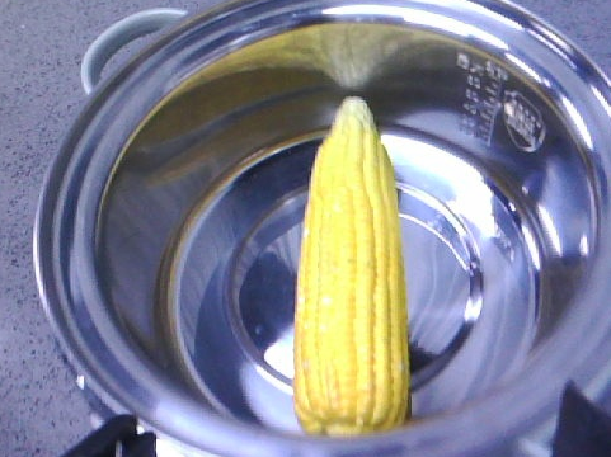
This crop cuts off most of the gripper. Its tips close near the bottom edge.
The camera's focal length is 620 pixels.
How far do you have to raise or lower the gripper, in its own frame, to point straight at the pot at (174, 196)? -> Up: 3mm
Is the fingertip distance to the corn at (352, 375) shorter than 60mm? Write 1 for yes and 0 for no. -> 0
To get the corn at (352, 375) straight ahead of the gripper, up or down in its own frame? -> Down
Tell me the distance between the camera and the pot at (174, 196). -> 306mm
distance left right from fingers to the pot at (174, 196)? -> Left: 85mm
